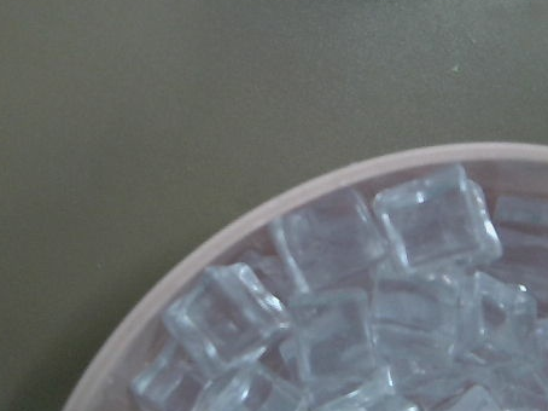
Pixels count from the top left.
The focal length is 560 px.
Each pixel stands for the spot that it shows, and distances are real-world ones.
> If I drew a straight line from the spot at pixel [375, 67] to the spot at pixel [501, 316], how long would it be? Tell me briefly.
Just about 0.103 m.
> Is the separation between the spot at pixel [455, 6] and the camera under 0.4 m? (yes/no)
yes
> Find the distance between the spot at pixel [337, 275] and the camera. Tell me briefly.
Approximately 0.162 m.
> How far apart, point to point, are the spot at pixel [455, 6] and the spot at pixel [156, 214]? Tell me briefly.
Looks like 0.141 m.
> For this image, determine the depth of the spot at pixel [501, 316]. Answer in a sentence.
It's roughly 0.164 m from the lens.
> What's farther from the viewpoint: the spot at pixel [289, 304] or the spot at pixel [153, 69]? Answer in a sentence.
The spot at pixel [153, 69], it's more distant.
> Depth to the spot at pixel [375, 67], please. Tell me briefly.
0.214 m, roughly.
